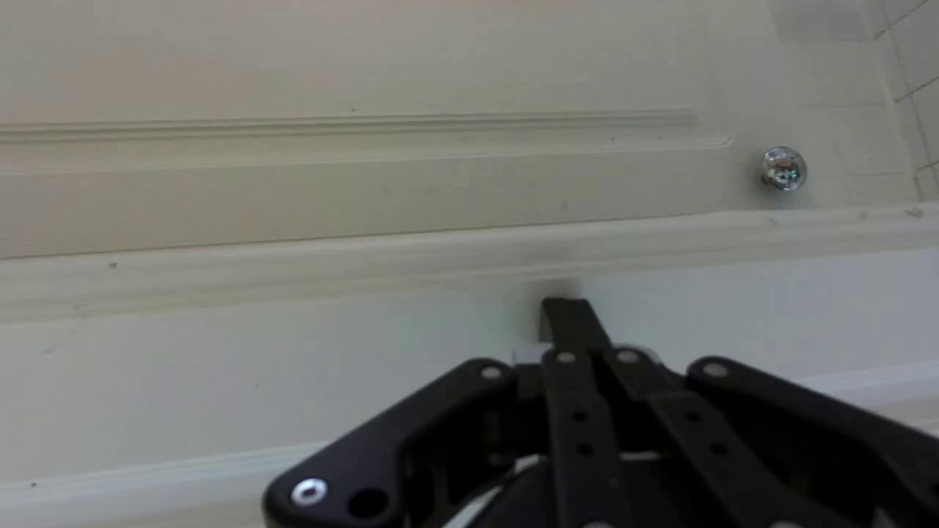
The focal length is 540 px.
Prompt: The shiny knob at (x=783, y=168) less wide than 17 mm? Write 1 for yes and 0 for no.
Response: 0

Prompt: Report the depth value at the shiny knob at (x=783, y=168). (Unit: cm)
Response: I'd estimate 35.6 cm.

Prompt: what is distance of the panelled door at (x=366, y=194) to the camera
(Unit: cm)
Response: It's about 31.3 cm away.

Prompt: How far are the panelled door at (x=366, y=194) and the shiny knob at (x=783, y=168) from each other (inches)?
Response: Looks like 10.7 in.

